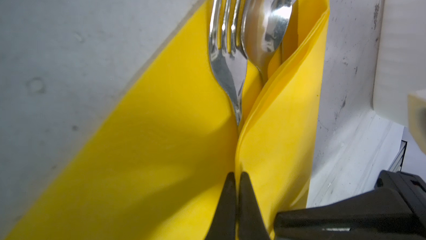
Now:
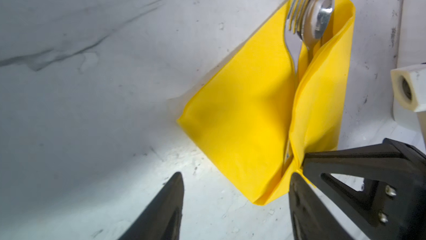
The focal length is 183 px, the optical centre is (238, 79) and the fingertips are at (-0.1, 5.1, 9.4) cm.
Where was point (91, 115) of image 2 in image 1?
out of view
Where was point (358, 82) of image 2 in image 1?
[334, 86]
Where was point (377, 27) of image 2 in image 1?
[357, 9]
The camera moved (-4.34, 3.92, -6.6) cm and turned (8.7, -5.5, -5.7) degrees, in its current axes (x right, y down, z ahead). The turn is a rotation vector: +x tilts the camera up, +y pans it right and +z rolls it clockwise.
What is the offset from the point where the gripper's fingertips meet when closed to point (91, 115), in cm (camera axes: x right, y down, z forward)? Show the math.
In image 1: out of view, so can't triangulate
Depth: about 9.4 cm
Right of the camera: about -7.6 cm
Down from the camera: about 1.7 cm
Offset = (right, down, depth) - fingertips = (-7.6, 1.7, 9.4) - (-0.1, 5.1, 9.4) = (-7.5, -3.4, 0.0) cm
Would closing now pinch that exact spot? no
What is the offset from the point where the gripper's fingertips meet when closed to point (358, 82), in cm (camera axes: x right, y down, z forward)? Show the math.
In image 1: (334, 86)
Lens distortion: small
Without the rotation = (334, 86) rotated by (-8.7, 5.5, 5.7) degrees = (357, 127)
Shift in y = 127 - 82 = 45 px
Pixels from centre = 127 - 79 = 48 px
Depth = (focal length * move down - pixels from centre * move ahead) / shift = (183 * 3.92 - 48 * (-6.6)) / 45 = (717.36 - (-316.8)) / 45 = 1034.16 / 45 = 23.0 cm
Right of the camera = (x - centre x) * depth / focal length = (358 - 238) * 23.0 / 183 = 15.1 cm
Down from the camera = (y - centre y) * depth / focal length = (82 - 79) * 23.0 / 183 = 0.4 cm
Offset = (right, down, depth) - fingertips = (15.1, 0.4, 23.0) - (-0.1, 5.1, 9.4) = (15.2, -4.7, 13.6) cm
Would closing now pinch that exact spot? no
